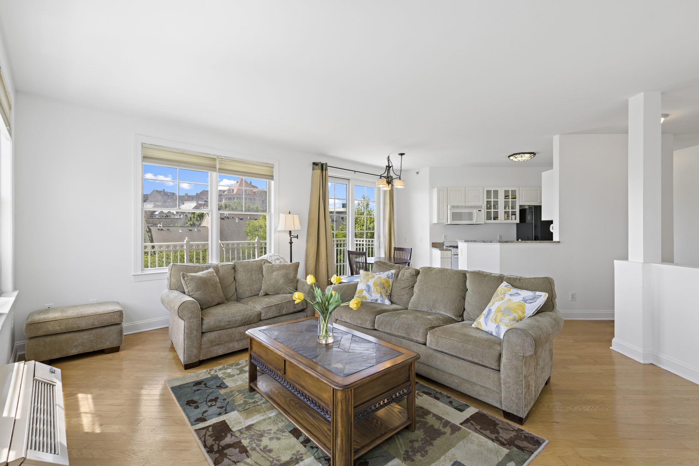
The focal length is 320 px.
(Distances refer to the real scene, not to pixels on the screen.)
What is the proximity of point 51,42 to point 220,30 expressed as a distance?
1.33 meters

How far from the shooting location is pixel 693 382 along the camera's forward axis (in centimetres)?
276

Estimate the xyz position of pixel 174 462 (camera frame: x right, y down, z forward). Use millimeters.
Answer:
(-957, 1253, 1772)

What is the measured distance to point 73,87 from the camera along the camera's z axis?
315cm

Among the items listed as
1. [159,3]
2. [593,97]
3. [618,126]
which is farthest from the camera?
[618,126]

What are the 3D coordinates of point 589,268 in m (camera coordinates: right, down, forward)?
(3.46, 0.51, 4.66)

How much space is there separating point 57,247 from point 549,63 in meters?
5.08

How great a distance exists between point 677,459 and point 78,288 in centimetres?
517

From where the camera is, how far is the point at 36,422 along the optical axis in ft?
4.61

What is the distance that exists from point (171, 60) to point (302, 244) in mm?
3530

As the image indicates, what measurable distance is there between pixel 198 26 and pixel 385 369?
2.51 m

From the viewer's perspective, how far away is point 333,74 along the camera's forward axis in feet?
9.24

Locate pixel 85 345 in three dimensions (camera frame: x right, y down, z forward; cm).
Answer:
(-257, 110, 315)

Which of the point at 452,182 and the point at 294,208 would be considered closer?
the point at 294,208

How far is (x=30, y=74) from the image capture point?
114 inches

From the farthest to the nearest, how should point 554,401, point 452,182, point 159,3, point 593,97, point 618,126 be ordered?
point 452,182 > point 618,126 > point 593,97 > point 554,401 > point 159,3

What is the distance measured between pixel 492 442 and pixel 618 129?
4.56m

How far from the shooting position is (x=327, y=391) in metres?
1.79

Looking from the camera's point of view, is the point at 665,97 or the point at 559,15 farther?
the point at 665,97

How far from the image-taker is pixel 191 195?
14.6 ft

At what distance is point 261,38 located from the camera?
229 cm

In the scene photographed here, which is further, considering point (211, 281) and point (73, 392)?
point (211, 281)

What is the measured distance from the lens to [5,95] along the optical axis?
8.40ft
